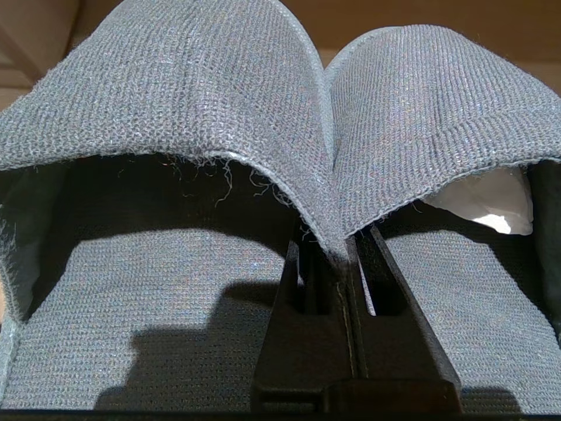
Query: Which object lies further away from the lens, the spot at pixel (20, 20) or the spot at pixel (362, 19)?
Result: The spot at pixel (362, 19)
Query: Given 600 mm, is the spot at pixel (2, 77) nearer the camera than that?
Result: No
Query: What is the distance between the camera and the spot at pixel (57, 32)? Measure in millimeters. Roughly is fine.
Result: ~756 mm
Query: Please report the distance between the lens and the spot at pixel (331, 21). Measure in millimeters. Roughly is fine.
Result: ~787 mm
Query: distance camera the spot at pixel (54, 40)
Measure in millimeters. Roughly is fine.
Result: ~746 mm
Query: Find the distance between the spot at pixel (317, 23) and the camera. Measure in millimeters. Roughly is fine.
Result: ~784 mm
